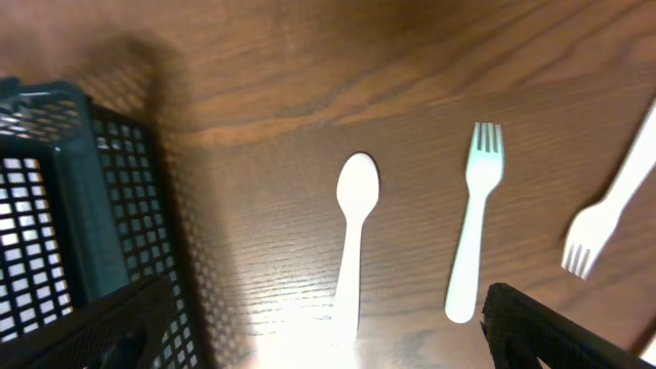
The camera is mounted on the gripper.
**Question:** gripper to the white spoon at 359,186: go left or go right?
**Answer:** Right.

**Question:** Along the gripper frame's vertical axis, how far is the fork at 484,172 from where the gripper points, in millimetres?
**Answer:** Down 26 mm.

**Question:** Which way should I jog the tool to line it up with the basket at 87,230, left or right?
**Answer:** Left.

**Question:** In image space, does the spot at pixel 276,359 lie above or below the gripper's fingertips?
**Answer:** Below.

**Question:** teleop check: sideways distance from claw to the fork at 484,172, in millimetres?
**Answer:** Right 120 mm.

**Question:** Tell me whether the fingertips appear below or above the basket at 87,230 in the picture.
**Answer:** Below.

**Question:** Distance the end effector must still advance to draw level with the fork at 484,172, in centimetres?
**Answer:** Roughly 16.2 cm.

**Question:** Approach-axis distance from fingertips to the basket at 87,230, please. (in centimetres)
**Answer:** Roughly 18.7 cm.

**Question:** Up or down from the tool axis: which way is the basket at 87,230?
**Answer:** Down.

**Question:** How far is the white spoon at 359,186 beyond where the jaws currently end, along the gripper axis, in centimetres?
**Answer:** Roughly 17.5 cm.

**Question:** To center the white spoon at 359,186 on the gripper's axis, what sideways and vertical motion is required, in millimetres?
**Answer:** Right 27 mm, down 44 mm.

